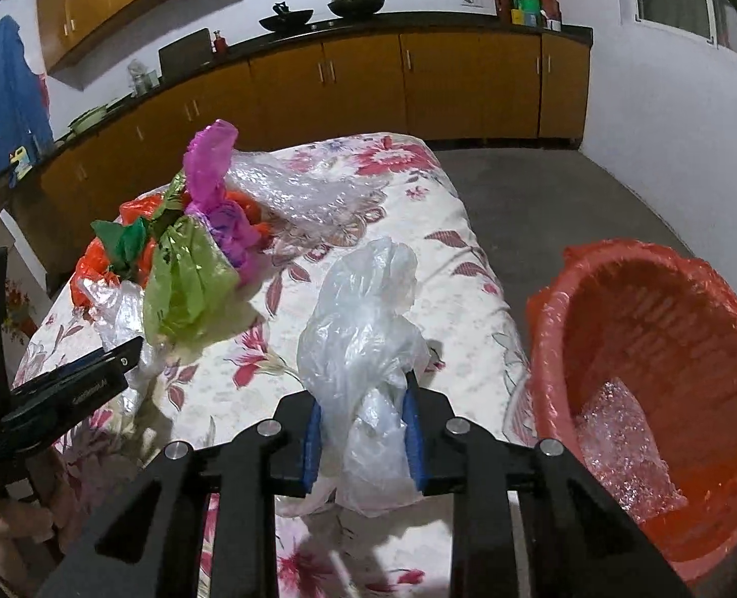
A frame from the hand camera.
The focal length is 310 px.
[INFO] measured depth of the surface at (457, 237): 24 cm.
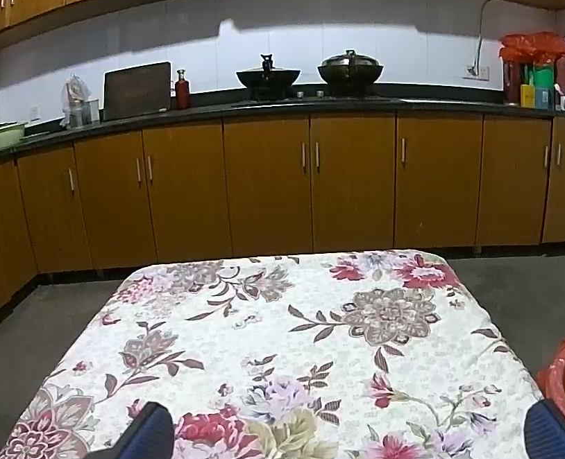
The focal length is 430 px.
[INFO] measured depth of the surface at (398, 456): 29 cm.
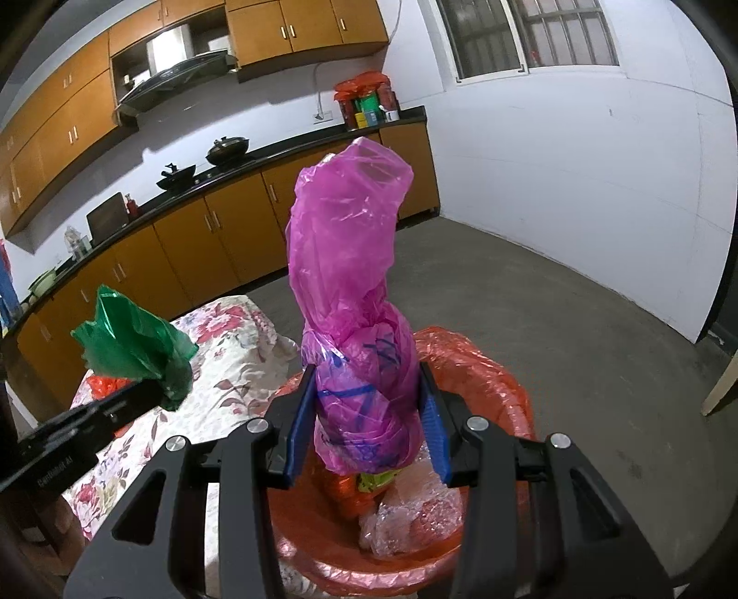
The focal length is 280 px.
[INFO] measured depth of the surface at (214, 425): 29 cm.
